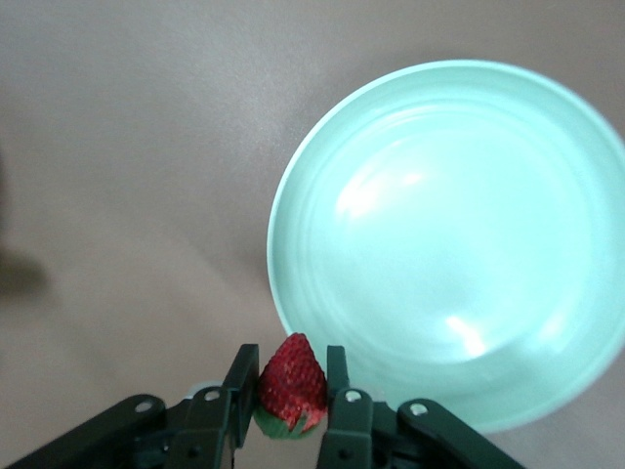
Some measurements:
**Question:** How far does the camera sit from the plate located at column 449, row 245? Round it.
**Answer:** The depth is 0.22 m.

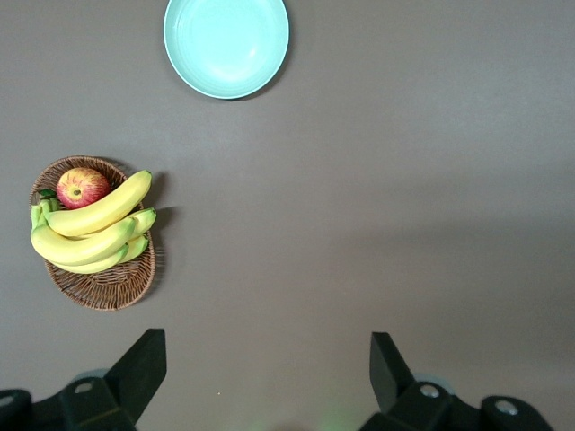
**Question:** How far does the camera sit from the brown wicker basket located at column 98, row 292? Round it.
**Answer:** The depth is 0.64 m.

